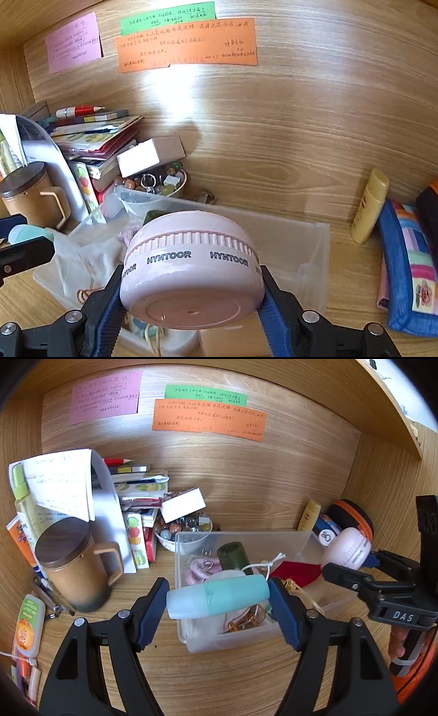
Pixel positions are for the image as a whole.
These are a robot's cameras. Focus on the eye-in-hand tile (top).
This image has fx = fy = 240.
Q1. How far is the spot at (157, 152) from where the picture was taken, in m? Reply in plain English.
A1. Relative to the camera, the spot at (157, 152) sits at a depth of 0.294 meters.

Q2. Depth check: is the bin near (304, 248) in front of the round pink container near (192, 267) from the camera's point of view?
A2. no

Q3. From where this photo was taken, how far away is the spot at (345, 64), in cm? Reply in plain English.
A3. The spot at (345, 64) is at a depth of 23.3 centimeters.

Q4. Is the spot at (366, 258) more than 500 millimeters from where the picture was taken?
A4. no

